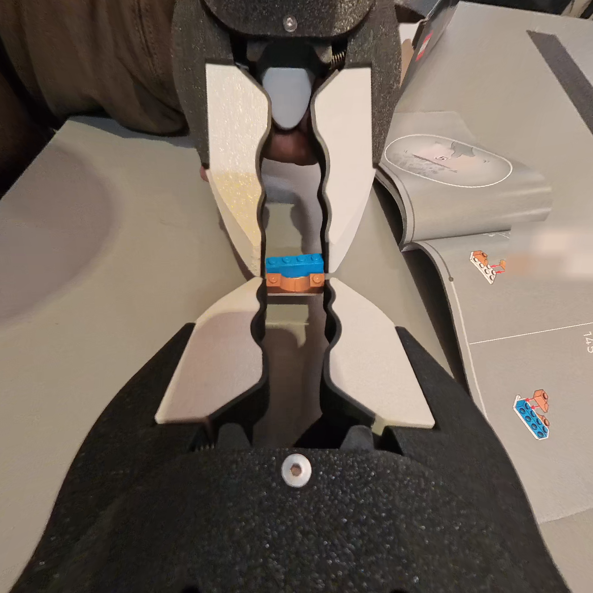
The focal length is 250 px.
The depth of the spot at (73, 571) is 1.5 in.
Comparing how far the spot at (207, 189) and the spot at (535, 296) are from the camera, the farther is the spot at (207, 189).
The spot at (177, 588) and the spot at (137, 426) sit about 1.3 in from each other.
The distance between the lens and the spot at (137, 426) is 2.4 in.
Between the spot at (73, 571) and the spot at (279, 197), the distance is 8.8 in.
